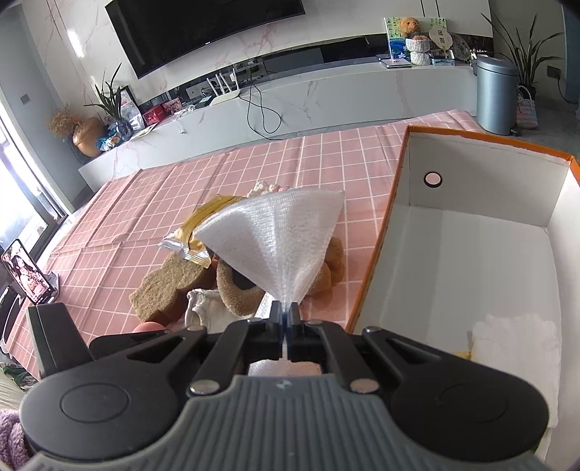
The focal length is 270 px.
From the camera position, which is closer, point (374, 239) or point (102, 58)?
point (374, 239)

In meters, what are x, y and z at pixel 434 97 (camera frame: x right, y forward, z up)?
(0.825, 1.186, 0.819)

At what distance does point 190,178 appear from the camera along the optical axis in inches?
22.89

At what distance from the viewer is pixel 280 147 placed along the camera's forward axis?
54.9cm

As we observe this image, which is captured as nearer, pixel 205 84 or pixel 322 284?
pixel 322 284

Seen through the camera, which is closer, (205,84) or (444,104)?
(444,104)

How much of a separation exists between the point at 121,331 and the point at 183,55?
5.654 ft

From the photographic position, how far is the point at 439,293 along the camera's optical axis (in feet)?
0.789

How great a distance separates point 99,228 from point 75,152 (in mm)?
2123

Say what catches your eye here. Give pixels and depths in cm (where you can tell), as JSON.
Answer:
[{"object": "orange box", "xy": [373, 261], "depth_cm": 16.0}, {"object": "pink checked tablecloth", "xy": [253, 163], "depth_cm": 53.2}, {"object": "stand", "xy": [54, 283]}, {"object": "white mesh cloth", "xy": [275, 232]}]

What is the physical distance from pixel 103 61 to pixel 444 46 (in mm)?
2359

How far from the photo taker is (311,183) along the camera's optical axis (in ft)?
1.398

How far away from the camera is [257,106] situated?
1424mm

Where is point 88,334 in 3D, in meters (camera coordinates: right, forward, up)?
(-0.328, 0.343, -0.151)

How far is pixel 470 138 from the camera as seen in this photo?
222mm

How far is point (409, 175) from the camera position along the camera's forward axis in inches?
11.59

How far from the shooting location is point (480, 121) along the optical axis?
1103 mm

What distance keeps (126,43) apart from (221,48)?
2.323 ft
